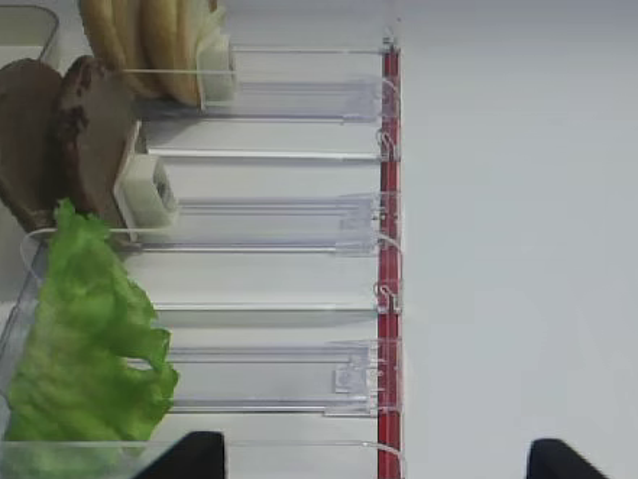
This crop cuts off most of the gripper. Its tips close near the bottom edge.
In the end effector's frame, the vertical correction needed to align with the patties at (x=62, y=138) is 30 mm up.
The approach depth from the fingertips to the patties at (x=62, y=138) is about 217 mm.
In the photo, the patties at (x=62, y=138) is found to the left of the gripper.
